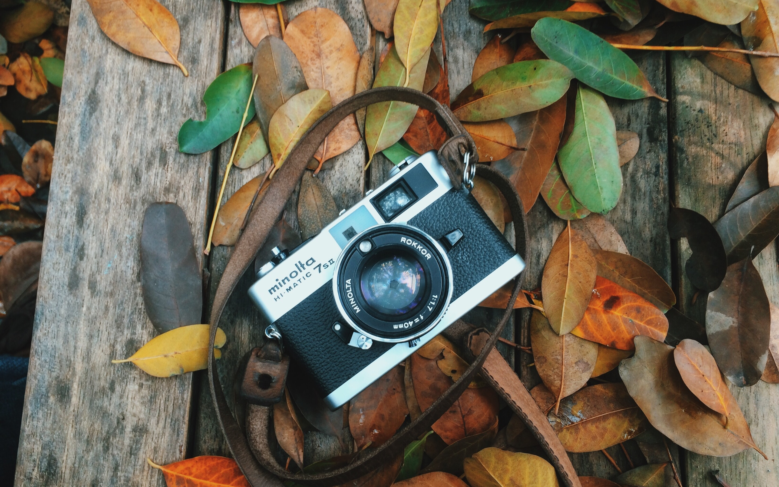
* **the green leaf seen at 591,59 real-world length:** 7.5 cm
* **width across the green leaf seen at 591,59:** 2.4 cm
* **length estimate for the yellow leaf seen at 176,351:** 5.7 cm
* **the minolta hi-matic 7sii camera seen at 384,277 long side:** 11.4 cm
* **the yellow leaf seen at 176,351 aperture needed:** 2.2 cm
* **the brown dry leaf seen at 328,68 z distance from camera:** 31.4 cm
